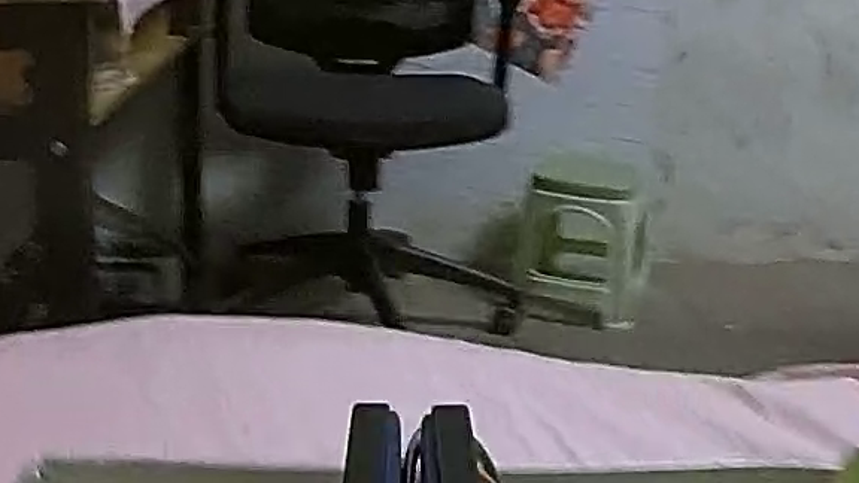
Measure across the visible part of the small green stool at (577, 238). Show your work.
Real size ≈ 26.9 cm
Edge pixels: (520, 231), (647, 247)
Apparent size = √((647 − 520)² + (247 − 231)²) = 128 px
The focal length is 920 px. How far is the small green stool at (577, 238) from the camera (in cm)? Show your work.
Depth = focal length × real size ÷ apparent size = 920 × 26.9 ÷ 128 = 193.3 cm
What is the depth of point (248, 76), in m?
1.615
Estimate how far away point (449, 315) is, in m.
1.850
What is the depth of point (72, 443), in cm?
38.8
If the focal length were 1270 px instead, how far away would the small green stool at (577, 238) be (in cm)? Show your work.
Depth = focal length × real size ÷ apparent size = 1270 × 26.9 ÷ 128 = 266.9 cm
